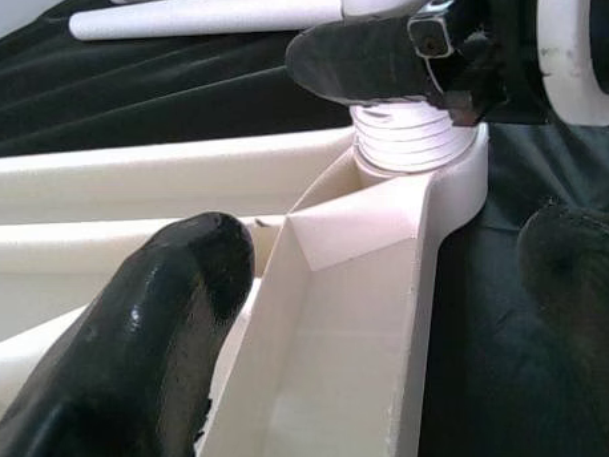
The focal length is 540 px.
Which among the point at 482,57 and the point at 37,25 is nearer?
the point at 482,57

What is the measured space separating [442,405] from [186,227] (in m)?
0.15

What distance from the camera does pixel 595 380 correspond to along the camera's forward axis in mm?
73

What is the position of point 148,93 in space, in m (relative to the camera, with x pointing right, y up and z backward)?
(-0.131, 0.114, -0.458)

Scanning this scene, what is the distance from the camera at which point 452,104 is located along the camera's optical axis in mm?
153

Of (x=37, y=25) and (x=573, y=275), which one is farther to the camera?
(x=37, y=25)

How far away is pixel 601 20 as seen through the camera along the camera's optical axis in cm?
11.7

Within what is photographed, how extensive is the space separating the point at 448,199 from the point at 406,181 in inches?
1.11

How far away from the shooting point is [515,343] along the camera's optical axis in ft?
0.69

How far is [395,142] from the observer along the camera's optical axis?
219 mm

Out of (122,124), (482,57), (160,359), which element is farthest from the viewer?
(122,124)

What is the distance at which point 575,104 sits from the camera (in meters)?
0.13

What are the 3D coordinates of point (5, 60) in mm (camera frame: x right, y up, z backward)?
(-328, 186, -607)

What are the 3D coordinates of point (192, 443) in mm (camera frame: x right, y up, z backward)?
(-15, -29, -76)

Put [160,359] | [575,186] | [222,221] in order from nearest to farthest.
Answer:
[160,359], [222,221], [575,186]

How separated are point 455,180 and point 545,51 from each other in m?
0.11

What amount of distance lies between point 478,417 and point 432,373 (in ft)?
0.08

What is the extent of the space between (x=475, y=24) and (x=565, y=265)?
84mm

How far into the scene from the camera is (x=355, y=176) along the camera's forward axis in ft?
0.83

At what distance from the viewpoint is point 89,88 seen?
19.55 inches

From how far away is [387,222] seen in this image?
224 millimetres

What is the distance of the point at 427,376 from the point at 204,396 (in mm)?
149

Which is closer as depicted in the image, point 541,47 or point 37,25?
point 541,47
